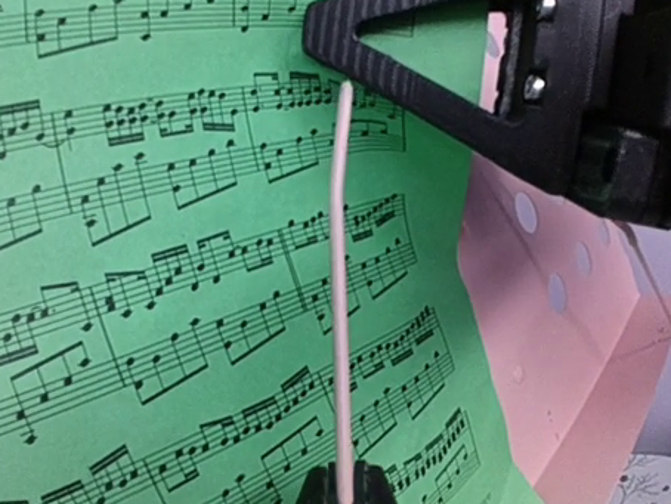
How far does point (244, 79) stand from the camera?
127mm

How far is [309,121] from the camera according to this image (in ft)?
0.459

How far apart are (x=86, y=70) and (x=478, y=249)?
15.5 cm

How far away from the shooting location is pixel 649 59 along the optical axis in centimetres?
8.4

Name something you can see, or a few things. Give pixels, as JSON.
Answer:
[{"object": "stick", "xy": [340, 299]}]

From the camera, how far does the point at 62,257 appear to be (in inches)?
4.03

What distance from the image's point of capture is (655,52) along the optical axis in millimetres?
82

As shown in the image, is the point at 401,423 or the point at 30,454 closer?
the point at 30,454

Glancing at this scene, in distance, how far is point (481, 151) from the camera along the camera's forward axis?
114 millimetres

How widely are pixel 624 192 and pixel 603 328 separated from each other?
191 mm

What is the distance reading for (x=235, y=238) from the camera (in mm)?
129

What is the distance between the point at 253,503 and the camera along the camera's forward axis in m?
0.121

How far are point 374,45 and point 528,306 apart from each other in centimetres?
14.1

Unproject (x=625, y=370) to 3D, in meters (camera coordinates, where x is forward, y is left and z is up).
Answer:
(0.232, -0.153, -0.064)

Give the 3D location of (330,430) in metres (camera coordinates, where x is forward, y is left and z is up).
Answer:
(0.140, 0.002, -0.052)

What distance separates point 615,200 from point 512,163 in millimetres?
27

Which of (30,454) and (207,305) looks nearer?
(30,454)
